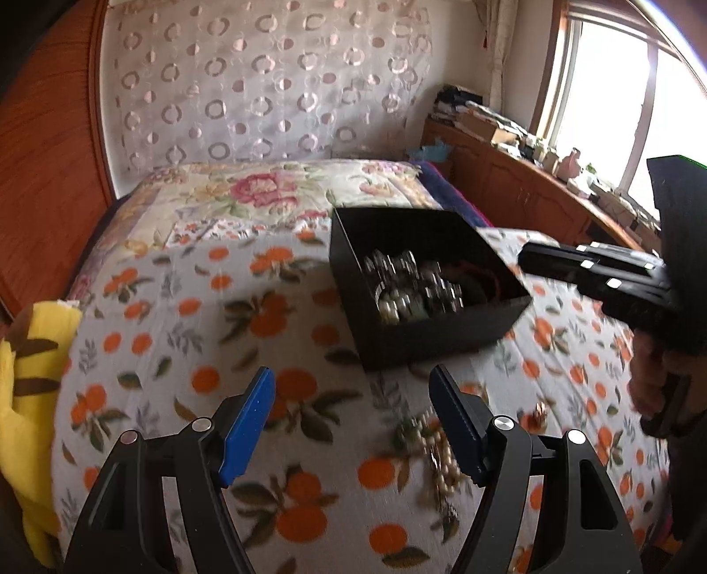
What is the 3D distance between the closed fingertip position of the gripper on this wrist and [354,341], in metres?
0.067

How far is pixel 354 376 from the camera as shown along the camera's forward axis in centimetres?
17.8

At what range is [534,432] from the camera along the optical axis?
154mm

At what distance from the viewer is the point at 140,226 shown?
62.9 cm

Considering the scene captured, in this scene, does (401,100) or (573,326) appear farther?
(401,100)

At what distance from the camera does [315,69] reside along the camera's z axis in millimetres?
1325

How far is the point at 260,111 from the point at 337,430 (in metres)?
1.982

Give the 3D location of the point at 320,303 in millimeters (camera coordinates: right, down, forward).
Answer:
(-26, 2, 219)

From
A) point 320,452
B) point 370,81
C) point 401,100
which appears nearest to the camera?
point 320,452

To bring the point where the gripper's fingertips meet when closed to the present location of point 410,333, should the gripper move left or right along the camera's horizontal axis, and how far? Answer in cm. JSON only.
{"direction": "right", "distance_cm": 3.3}

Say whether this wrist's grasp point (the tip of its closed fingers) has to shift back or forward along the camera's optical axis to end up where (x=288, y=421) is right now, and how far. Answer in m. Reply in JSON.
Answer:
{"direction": "forward", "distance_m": 0.019}

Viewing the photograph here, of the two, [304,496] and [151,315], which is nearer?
[304,496]

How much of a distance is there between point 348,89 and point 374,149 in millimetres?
541

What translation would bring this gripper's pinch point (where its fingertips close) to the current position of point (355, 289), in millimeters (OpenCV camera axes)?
(2, -42, 48)

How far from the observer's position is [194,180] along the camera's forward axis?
0.928 metres

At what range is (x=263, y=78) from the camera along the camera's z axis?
4.175 ft

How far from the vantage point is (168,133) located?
128.1 centimetres

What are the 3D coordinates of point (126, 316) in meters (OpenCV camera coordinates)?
(-0.201, 0.014, 0.179)

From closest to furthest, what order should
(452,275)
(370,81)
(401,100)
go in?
1. (452,275)
2. (370,81)
3. (401,100)

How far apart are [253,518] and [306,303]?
161mm

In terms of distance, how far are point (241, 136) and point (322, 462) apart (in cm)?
201.3

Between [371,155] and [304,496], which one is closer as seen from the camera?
[304,496]

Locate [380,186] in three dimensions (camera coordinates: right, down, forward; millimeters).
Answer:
(116, -476, 1059)

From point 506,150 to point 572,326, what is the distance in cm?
157.6

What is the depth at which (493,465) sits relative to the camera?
0.190 feet

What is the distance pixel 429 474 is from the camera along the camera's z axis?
13.5 centimetres

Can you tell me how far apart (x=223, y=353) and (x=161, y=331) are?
61 mm
